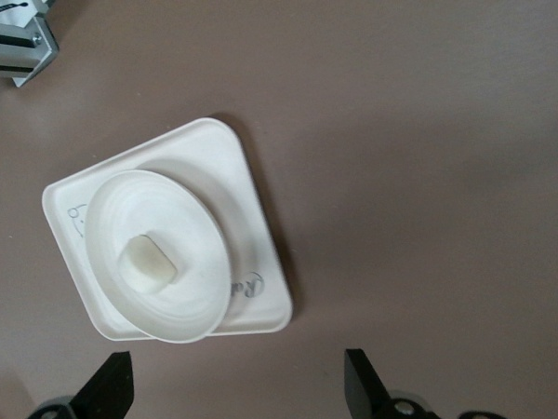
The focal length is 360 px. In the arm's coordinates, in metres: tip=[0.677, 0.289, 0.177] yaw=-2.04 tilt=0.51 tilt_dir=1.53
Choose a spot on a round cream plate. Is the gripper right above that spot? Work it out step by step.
Round cream plate: at (195, 279)
Where the gripper would land: (340, 234)
Offset right in the image: about -0.157 m
Offset up in the image: about -0.075 m
Image right, in the arm's axes = (cos(yaw), sin(yaw)) = (cos(-2.04), sin(-2.04)) = (-0.452, -0.892)
Image up, in the arm's axes = (-sin(yaw), cos(yaw)) = (0.892, -0.452)
Move = offset right * image right + offset up * image up = -0.157 * (-0.452, -0.892) + (-0.075) * (0.892, -0.452) = (0.004, 0.174) m
Target = tip + move = (0.677, 0.289) + (0.004, 0.174) = (0.681, 0.463) m
Distance to move = sqrt(0.004^2 + 0.174^2) = 0.174 m
Lined up (within 0.02 m)? 0.174 >= 0.02, so no
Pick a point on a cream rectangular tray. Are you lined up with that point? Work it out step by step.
Cream rectangular tray: at (232, 178)
Where the gripper would land: (340, 234)
Offset right in the image: about -0.104 m
Offset up in the image: about 0.043 m
Image right, in the arm's axes = (cos(yaw), sin(yaw)) = (cos(-2.04), sin(-2.04)) = (-0.452, -0.892)
Image up, in the arm's axes = (-sin(yaw), cos(yaw)) = (0.892, -0.452)
Move = offset right * image right + offset up * image up = -0.104 * (-0.452, -0.892) + 0.043 * (0.892, -0.452) = (0.085, 0.073) m
Target = tip + move = (0.677, 0.289) + (0.085, 0.073) = (0.762, 0.362) m
Distance to move = sqrt(0.085^2 + 0.073^2) = 0.112 m
Lined up (within 0.02 m)? 0.112 >= 0.02, so no
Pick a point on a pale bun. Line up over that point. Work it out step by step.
Pale bun: at (150, 261)
Where the gripper would land: (340, 234)
Offset right in the image: about -0.211 m
Offset up in the image: about -0.059 m
Image right, in the arm's axes = (cos(yaw), sin(yaw)) = (cos(-2.04), sin(-2.04)) = (-0.452, -0.892)
Image up, in the arm's axes = (-sin(yaw), cos(yaw)) = (0.892, -0.452)
Move = offset right * image right + offset up * image up = -0.211 * (-0.452, -0.892) + (-0.059) * (0.892, -0.452) = (0.043, 0.215) m
Target = tip + move = (0.677, 0.289) + (0.043, 0.215) = (0.720, 0.504) m
Distance to move = sqrt(0.043^2 + 0.215^2) = 0.219 m
Lined up before moving (within 0.02 m)? 0.219 >= 0.02, so no
